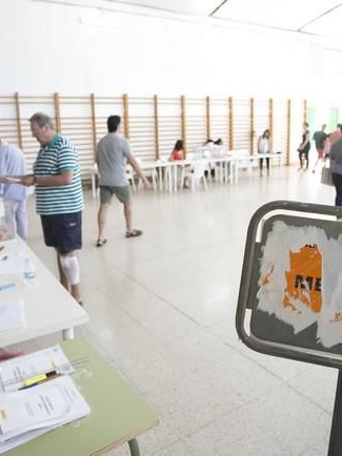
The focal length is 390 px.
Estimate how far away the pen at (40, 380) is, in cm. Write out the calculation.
Opposite edges: (19, 389), (59, 374)
True size across the line of sight: about 12.8 cm
Size in the image = sqrt((59 - 19)^2 + (389 - 374)^2) = 43 px
Distance from the camera = focal length * true size / size in the image = 390 * 12.8 / 43 = 116.1 cm
